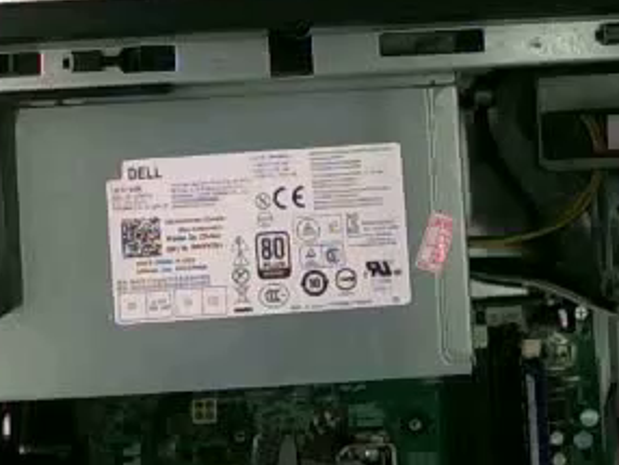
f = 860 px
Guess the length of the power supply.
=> Around 0.112 metres long.
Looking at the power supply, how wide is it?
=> The power supply: about 0.076 metres.
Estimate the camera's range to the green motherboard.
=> That's 0.359 metres.
